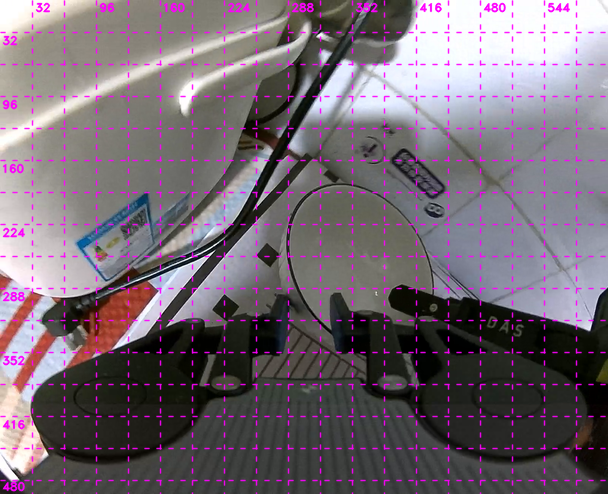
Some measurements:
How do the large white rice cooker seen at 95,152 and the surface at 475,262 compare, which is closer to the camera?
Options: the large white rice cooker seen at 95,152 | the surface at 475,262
the large white rice cooker seen at 95,152
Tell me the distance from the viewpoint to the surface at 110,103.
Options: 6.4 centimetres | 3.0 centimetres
6.4 centimetres
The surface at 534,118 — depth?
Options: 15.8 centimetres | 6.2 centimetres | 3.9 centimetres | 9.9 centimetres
15.8 centimetres
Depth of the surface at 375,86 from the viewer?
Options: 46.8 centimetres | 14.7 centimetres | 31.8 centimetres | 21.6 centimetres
21.6 centimetres
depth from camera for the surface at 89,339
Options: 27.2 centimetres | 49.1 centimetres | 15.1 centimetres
15.1 centimetres
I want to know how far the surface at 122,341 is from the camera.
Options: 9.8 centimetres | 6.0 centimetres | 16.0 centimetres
16.0 centimetres
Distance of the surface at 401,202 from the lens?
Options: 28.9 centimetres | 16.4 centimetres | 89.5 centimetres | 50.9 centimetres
28.9 centimetres
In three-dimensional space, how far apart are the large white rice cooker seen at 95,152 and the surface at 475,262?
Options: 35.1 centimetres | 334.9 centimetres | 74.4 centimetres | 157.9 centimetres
35.1 centimetres
